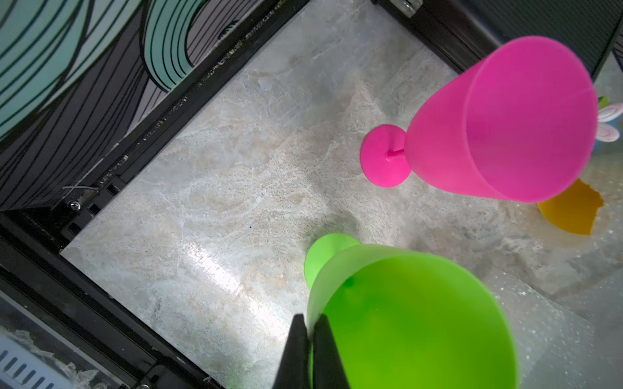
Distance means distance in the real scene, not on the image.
Let me check the distance from pixel 558,178 to pixel 199,177. No need to be exact. 30 cm
Let me check the distance from pixel 131,111 to pixel 135,256. No need to be exact. 15 cm
Let me check the distance from pixel 287,103 to pixel 165,66. No need to be exact. 14 cm
Out of pixel 86,45 and pixel 287,103, which one is the farther away? pixel 287,103
distance from camera to pixel 199,177? No need to be exact. 25 cm
